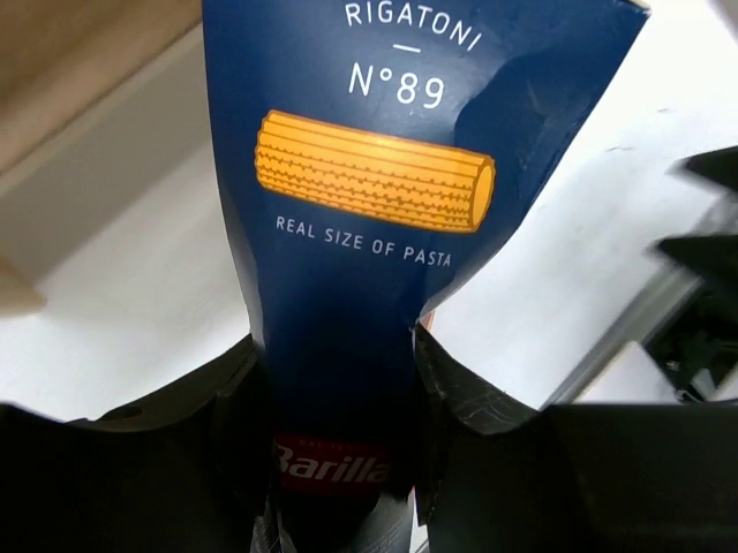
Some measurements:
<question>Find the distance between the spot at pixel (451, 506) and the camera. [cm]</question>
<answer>Its depth is about 7.4 cm.</answer>
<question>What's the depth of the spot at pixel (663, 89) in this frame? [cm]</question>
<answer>It's roughly 53.6 cm from the lens.</answer>
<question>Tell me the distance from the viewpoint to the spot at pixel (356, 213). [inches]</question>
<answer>That's 3.5 in.</answer>
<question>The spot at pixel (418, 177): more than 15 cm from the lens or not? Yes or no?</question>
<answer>No.</answer>
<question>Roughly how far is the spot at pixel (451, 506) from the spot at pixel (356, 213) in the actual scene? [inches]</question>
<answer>The distance is about 2.2 in.</answer>
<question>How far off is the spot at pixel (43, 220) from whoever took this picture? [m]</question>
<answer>0.399 m, roughly.</answer>
